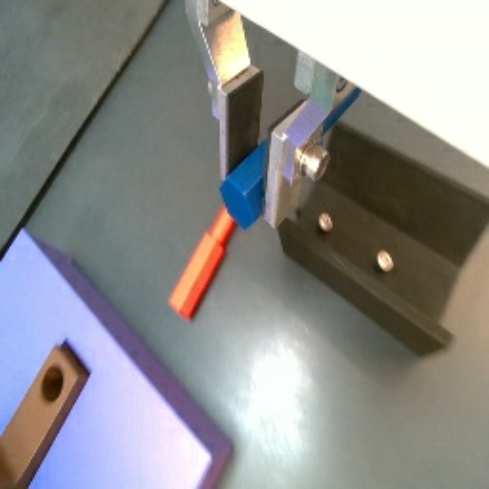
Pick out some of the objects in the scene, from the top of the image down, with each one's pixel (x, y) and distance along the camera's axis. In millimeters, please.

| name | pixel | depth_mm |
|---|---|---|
| brown metal bar | [42, 411] | 205 |
| purple box | [132, 425] | 198 |

